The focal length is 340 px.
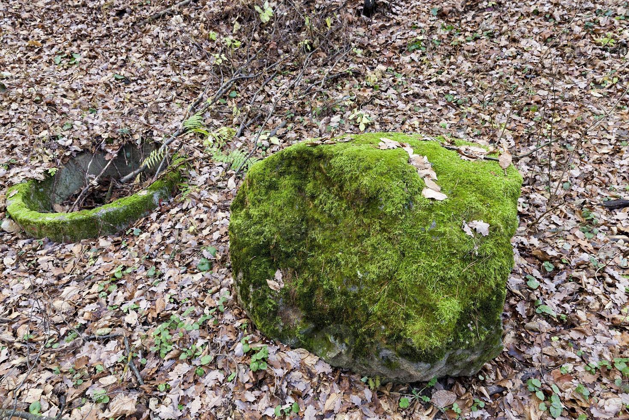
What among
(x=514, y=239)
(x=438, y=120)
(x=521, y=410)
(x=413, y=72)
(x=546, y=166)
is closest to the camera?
(x=521, y=410)

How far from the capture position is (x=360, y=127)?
5.64 metres

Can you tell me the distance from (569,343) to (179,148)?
5848mm

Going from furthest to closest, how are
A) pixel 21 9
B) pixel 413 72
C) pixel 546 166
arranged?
pixel 21 9 > pixel 413 72 > pixel 546 166

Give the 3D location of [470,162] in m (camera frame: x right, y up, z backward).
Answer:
(1.46, 0.45, -3.17)

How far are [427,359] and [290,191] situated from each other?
189 centimetres

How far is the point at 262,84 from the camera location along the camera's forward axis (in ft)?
23.5

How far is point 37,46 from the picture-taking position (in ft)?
26.6

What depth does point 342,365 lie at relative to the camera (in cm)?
293

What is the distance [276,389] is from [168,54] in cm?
801

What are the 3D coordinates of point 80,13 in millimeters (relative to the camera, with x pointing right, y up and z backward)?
(-6209, 5198, -9000)

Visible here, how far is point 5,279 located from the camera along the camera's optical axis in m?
4.28

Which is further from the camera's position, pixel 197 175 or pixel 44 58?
pixel 44 58

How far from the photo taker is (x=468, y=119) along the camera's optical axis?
5.71 meters

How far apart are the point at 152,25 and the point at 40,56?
262 centimetres

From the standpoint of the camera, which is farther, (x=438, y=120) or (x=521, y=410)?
(x=438, y=120)

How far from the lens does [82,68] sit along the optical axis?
7.69 m

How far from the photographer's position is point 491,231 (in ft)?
8.55

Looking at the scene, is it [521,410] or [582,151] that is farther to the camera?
[582,151]

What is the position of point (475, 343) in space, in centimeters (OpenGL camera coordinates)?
(115, -95, -242)

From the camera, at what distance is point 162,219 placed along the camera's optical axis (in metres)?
4.88

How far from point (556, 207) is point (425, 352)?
8.42 ft

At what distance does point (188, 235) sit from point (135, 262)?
0.71 metres
